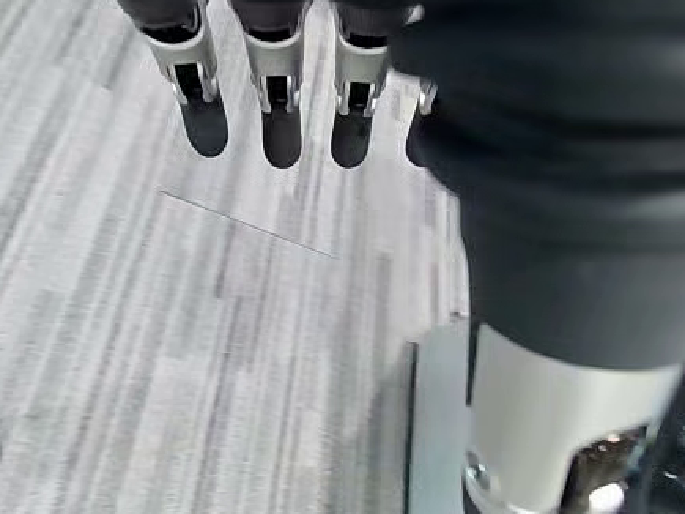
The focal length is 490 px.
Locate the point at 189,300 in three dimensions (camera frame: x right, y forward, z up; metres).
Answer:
(-0.206, 0.659, -0.060)

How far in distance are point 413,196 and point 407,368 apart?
1.166 feet

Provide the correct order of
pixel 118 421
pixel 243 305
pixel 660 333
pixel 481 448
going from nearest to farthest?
1. pixel 660 333
2. pixel 481 448
3. pixel 118 421
4. pixel 243 305

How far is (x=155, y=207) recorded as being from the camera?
0.68m

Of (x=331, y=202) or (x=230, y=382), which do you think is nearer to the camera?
(x=230, y=382)

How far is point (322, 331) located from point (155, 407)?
26.3cm

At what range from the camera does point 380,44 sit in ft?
0.43

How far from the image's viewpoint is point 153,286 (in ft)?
2.10

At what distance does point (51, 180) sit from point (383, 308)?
1.714ft

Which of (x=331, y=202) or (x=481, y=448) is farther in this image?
(x=331, y=202)

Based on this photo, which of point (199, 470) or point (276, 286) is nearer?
point (199, 470)

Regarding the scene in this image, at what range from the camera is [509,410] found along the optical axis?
0.277 feet

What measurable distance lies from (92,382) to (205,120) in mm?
509

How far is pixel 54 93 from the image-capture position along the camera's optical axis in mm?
669

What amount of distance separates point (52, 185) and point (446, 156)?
0.67 metres

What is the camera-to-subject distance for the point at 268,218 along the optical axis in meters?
0.78

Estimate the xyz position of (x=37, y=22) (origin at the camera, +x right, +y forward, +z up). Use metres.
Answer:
(-0.432, 0.698, 0.331)

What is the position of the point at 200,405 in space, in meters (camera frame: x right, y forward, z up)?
(-0.179, 0.617, -0.190)

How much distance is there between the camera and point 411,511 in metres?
0.71

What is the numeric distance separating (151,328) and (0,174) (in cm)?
26.0

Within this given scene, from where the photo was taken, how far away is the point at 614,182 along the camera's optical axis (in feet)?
0.19

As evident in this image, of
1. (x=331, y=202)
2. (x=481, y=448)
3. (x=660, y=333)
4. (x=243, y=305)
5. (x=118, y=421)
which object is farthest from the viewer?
(x=331, y=202)

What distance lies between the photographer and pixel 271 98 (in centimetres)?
16.6
